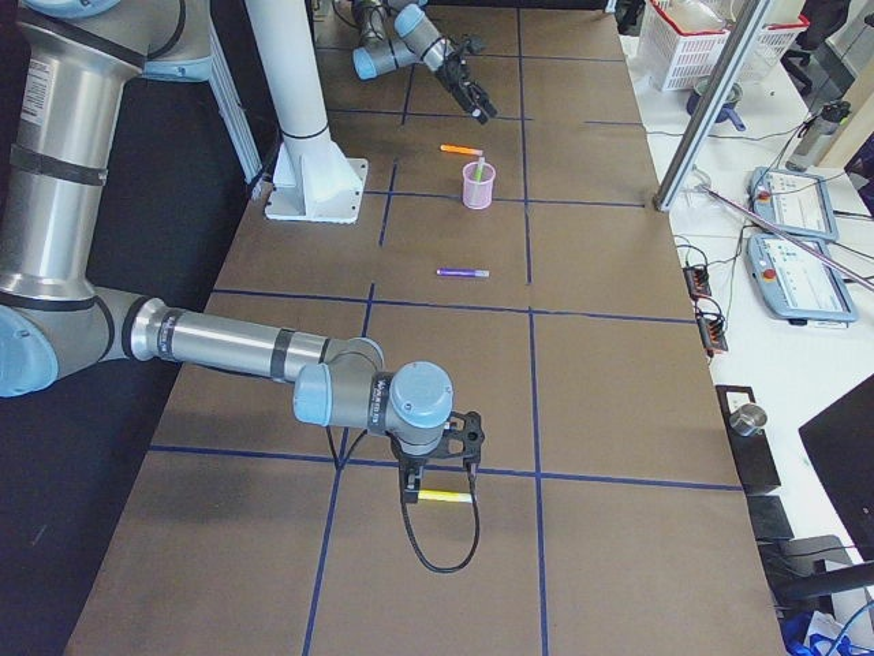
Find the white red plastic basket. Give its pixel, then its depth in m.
(683, 43), 1.803 m
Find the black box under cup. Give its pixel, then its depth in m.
(754, 457), 1.065 m
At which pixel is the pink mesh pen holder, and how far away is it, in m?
(477, 186), 1.408 m
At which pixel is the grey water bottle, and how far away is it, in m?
(807, 145), 1.617 m
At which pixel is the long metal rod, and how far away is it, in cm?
(723, 200), 158.7 cm
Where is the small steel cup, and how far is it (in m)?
(746, 421), 1.076 m
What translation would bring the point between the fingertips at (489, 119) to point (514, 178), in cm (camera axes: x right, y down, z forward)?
10.1, 7.7, 25.2
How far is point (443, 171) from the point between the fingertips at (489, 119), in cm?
30.0
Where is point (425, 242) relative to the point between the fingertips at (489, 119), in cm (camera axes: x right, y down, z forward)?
-16.3, 29.3, 10.0
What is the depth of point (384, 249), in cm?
135.2
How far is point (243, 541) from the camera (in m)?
0.935
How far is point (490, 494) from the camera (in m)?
0.982
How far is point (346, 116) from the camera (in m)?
1.697
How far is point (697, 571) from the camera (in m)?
0.906
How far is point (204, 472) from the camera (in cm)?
100.8
